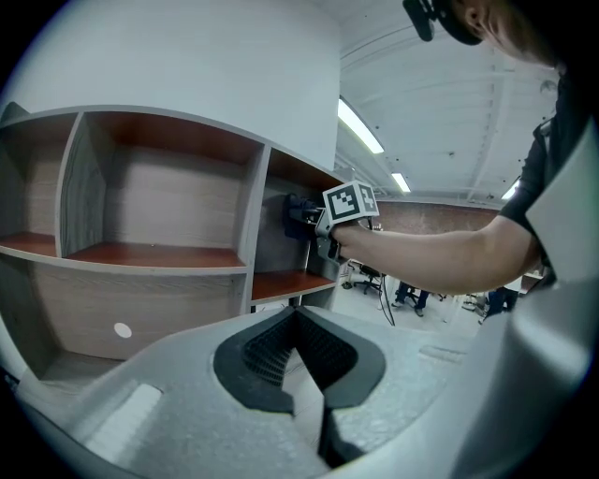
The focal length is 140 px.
**Question:** How far does the cube located at (351, 200) sit from point (256, 164)?
**Answer:** 0.17 m.

**Question:** How far away from the viewer does the cloth located at (292, 225) sit?
**Answer:** 0.36 m.

**Question:** Of point (394, 182) and the cube located at (351, 200), which is a longer way from the camera?
**Answer:** Point (394, 182).

**Question:** What is the depth value of point (397, 310)?
**Answer:** 2.09 m.

**Question:** State how much farther from the camera point (412, 173) is than point (411, 137).
**Answer:** 1.17 m.

